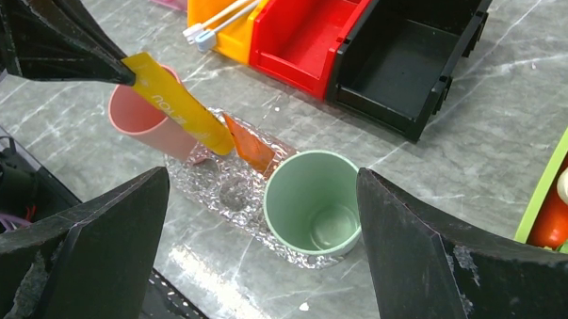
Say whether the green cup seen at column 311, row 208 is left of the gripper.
No
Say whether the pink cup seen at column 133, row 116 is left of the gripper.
Yes
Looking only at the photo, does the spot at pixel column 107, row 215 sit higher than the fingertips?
No.
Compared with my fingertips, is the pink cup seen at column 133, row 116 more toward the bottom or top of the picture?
The pink cup seen at column 133, row 116 is nearer the top of the picture than the fingertips.
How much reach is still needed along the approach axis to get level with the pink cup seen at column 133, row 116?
206 mm in the pointing direction.
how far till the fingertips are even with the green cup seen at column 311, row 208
Roughly 113 mm ahead of the tips.
